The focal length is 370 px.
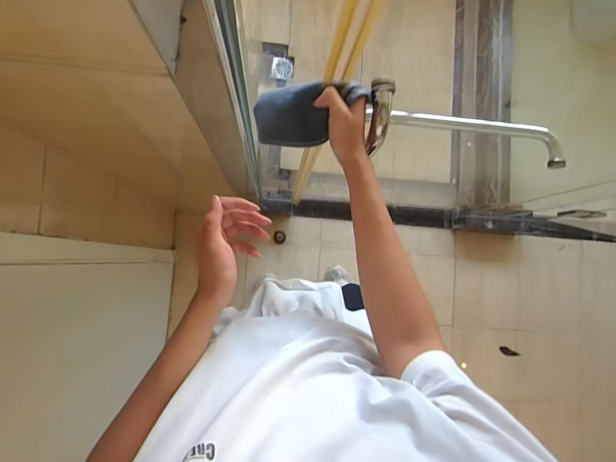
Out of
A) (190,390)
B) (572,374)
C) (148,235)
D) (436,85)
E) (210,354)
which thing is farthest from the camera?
(436,85)

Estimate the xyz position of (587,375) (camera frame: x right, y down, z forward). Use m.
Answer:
(0.930, 0.481, 1.227)

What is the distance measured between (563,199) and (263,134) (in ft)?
4.860

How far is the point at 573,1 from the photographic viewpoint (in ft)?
5.566

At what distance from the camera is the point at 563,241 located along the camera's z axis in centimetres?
142.9

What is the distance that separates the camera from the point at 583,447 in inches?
51.43

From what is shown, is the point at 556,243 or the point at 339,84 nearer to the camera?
the point at 339,84

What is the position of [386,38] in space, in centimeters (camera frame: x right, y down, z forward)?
(32.8, -80.4, 153.7)

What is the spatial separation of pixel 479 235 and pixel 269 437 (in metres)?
1.327

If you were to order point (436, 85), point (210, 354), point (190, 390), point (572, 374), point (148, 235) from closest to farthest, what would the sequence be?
1. point (190, 390)
2. point (210, 354)
3. point (148, 235)
4. point (572, 374)
5. point (436, 85)

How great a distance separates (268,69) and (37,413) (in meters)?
1.391

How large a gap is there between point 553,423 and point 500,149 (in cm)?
103.7

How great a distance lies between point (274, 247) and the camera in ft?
4.850

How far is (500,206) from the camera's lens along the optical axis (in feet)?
4.006

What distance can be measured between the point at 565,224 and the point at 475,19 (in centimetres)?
95.5

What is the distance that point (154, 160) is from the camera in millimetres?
1090

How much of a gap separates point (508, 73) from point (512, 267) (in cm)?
75.1

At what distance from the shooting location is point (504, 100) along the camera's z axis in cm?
146.0

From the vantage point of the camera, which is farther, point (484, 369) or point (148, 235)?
point (484, 369)

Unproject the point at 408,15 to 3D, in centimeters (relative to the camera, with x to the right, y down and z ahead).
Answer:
(39.4, -84.9, 145.0)

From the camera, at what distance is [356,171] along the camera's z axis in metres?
0.464

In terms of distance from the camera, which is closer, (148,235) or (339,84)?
(339,84)

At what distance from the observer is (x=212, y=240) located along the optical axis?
1.323ft
